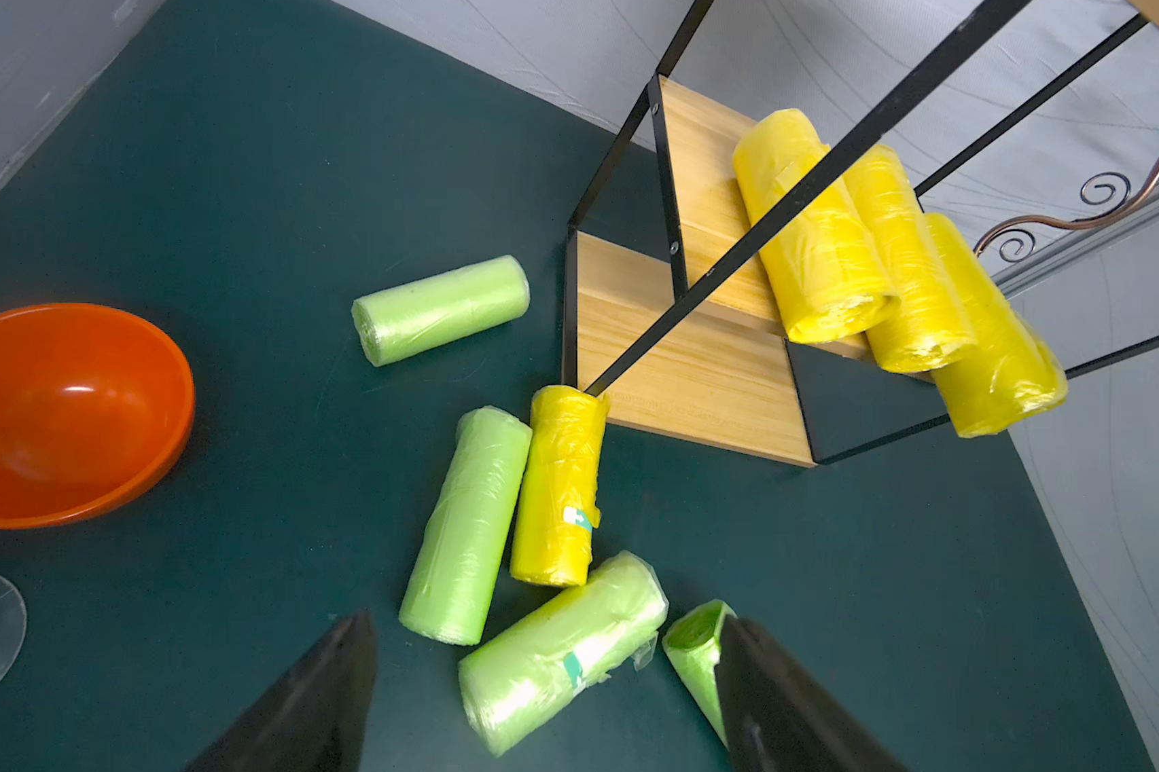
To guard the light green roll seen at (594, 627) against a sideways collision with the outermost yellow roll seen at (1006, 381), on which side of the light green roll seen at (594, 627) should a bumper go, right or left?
right

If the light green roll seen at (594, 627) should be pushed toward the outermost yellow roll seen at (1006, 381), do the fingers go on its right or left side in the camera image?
left

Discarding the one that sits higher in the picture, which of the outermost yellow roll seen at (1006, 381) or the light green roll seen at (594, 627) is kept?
the light green roll

